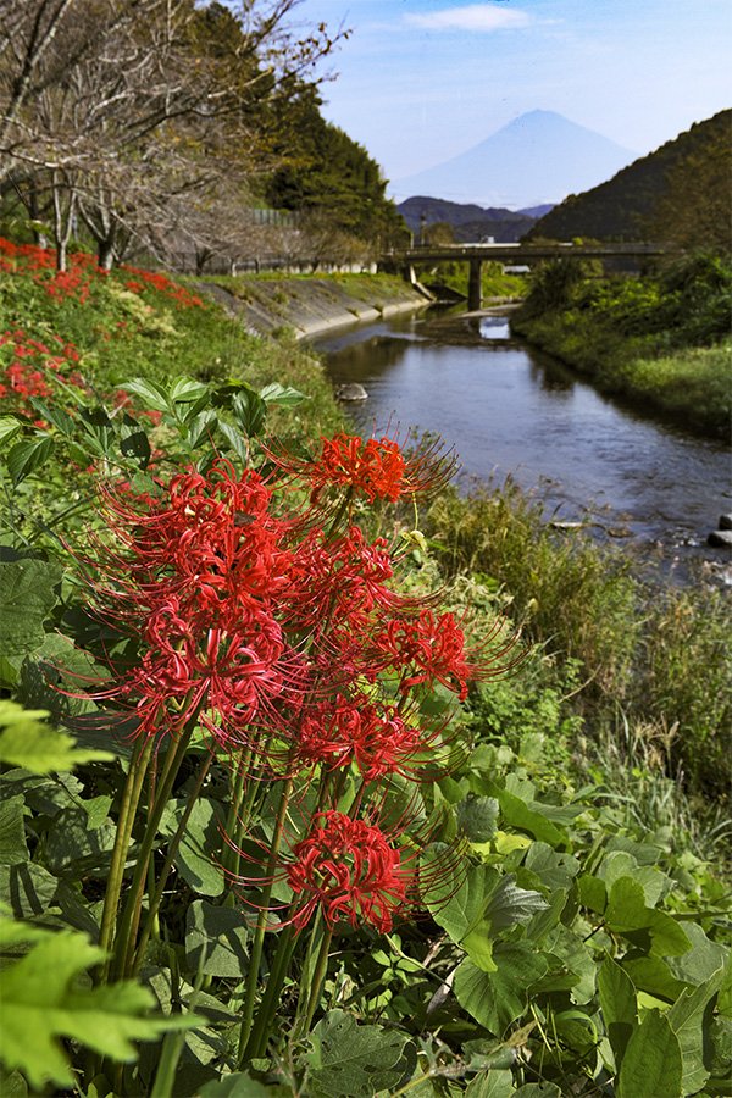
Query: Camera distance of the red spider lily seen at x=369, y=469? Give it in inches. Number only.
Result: 41.2
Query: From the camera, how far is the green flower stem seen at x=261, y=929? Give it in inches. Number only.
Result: 43.3
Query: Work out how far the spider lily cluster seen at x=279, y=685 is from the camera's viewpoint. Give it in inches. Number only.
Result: 37.6
